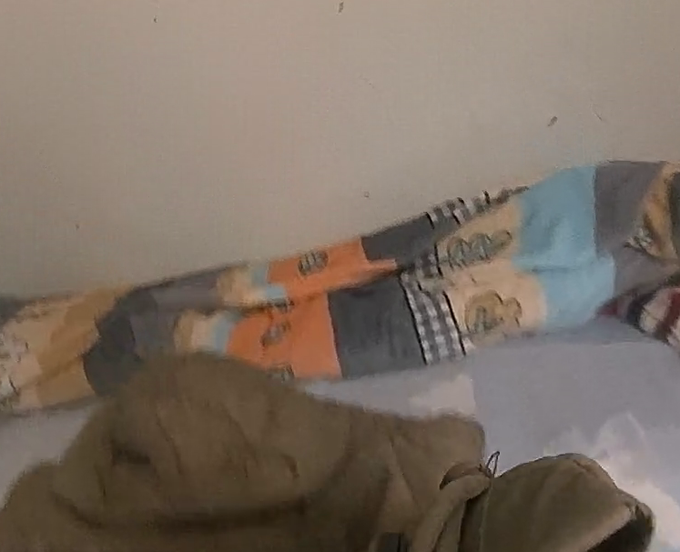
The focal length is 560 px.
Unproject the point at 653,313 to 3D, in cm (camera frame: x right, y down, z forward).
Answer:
(47.3, 4.0, 75.9)

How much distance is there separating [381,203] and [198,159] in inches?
16.83

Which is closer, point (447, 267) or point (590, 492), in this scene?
point (590, 492)

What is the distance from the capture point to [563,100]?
3.751ft

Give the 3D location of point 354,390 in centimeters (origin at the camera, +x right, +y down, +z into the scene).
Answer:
(1.9, 15.2, 73.3)

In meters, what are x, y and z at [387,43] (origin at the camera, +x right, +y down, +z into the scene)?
(0.083, -0.514, 1.149)

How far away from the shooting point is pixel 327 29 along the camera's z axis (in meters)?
1.152

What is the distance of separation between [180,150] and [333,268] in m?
0.560

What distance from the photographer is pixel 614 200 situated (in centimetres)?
74.1

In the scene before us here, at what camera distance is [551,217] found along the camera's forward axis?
791 millimetres

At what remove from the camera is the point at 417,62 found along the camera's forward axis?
3.787 feet

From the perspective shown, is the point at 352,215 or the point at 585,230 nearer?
the point at 585,230

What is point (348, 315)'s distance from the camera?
80.0 centimetres

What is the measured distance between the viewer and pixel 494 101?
3.805ft

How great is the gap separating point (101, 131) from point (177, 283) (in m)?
0.525

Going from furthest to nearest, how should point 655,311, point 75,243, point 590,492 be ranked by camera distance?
point 75,243, point 655,311, point 590,492

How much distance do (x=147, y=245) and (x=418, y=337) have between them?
797mm

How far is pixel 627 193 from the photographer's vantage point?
2.396 ft

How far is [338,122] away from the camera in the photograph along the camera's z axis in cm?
119.9

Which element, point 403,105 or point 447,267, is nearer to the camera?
point 447,267

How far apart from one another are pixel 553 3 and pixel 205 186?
87.3 centimetres

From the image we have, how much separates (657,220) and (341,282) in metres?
0.490

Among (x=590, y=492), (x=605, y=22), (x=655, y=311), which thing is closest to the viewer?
(x=590, y=492)
